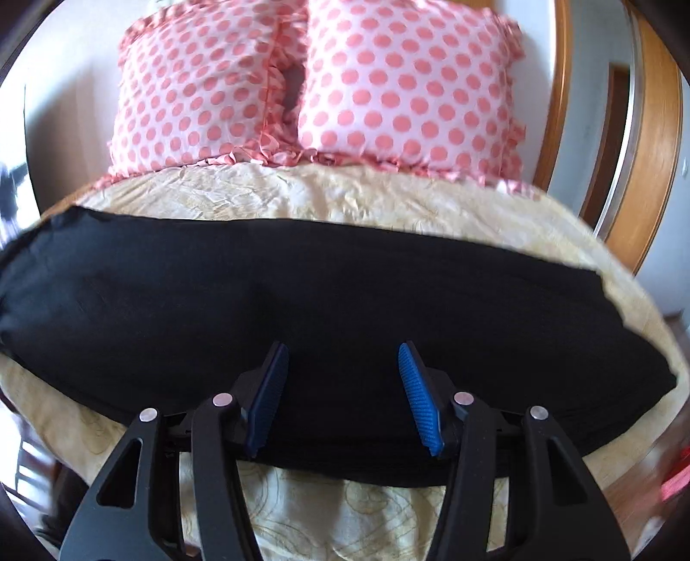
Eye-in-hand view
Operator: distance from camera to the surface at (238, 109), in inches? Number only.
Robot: 14.6
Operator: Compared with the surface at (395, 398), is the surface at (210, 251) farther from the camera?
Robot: Yes
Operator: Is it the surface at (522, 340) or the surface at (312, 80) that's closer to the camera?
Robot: surface at (522, 340)
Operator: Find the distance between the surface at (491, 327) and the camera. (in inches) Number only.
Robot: 5.2
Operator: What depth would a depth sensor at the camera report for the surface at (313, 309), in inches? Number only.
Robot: 5.4
